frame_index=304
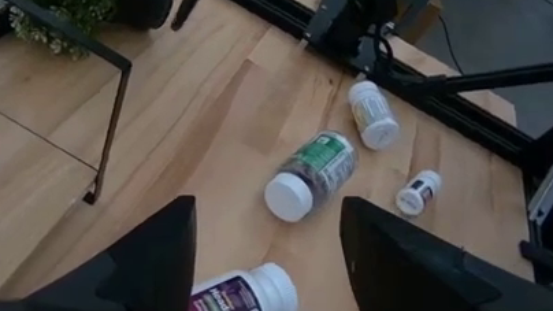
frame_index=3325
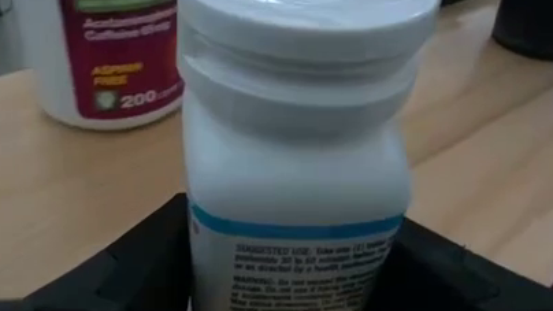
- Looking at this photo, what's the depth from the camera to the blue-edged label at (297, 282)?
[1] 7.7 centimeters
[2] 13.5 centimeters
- 1
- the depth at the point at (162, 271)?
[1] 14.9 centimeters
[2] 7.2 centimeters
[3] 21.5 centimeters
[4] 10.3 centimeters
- 2
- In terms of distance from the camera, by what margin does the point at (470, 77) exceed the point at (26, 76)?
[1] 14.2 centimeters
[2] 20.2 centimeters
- 1
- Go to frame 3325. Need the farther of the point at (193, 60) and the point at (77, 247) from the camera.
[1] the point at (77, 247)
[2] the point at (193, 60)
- 1
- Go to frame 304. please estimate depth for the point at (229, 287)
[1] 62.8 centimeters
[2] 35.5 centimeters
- 2
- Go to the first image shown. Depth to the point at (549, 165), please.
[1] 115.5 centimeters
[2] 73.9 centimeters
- 2
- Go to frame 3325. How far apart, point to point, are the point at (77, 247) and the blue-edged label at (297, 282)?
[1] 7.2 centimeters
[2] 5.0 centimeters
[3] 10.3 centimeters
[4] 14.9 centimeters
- 1
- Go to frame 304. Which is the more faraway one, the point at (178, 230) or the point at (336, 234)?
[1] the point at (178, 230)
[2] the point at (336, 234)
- 2
